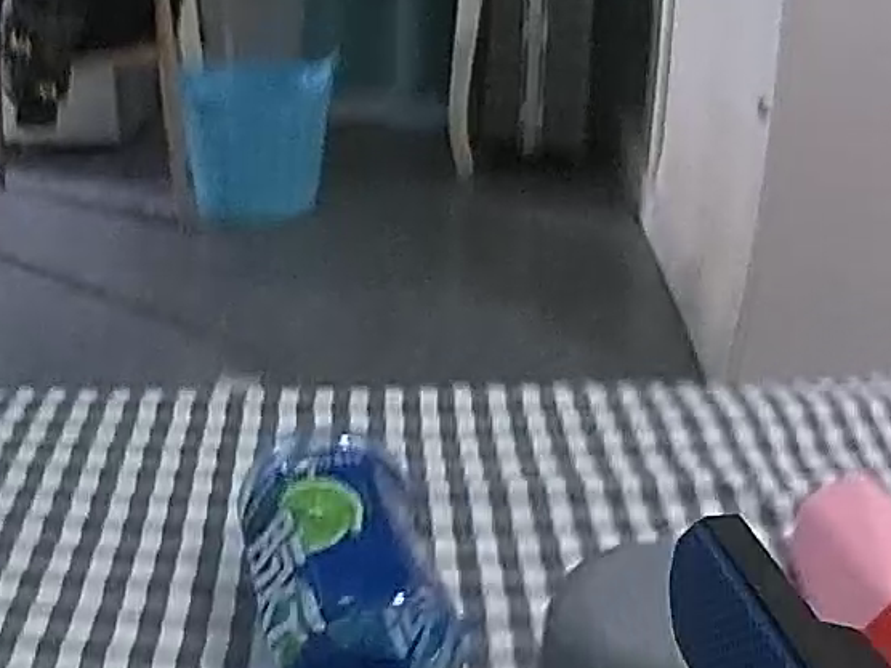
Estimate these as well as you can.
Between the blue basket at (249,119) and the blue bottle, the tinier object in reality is the blue bottle.
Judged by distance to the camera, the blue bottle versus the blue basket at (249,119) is closer.
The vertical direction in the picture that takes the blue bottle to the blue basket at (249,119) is up.
